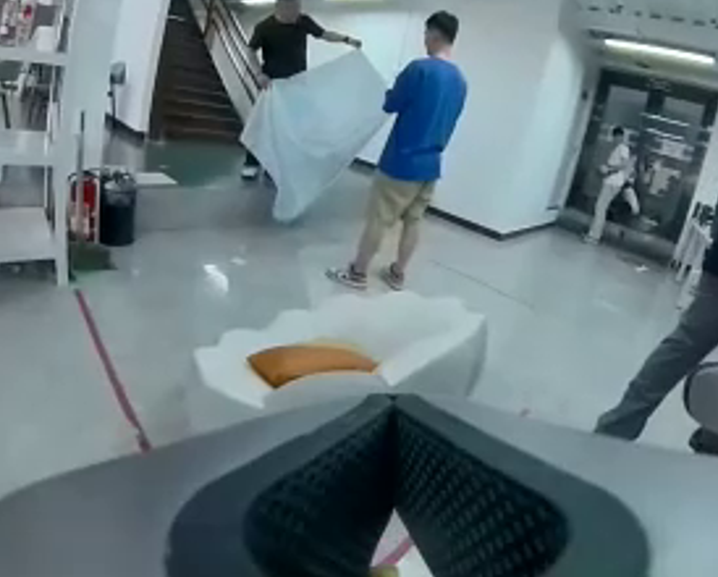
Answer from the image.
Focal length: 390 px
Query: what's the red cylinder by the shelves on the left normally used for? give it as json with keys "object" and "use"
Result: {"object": "fire extinguisher", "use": "putting out small fires"}
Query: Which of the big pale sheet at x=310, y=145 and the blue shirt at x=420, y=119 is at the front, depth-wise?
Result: The blue shirt.
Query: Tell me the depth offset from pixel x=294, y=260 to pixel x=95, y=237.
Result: -1.8 ft.
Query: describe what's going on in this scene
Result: two people are standing in a bright indoor space with a shiny floor, and a big light-coloured sheet is held out between them. a white seat with a cushion sits in front of the gripper, and there are stairs and shelves toward the left. someone in light clothes is over by the glass doors, and another person's leg shows at the right edge.
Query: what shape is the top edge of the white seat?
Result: it's wavy and scalloped, a bit like a shell or petals.
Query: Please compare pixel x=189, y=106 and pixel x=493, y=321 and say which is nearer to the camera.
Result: Pixel x=493, y=321.
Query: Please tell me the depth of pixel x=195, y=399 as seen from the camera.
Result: 3.2 ft.
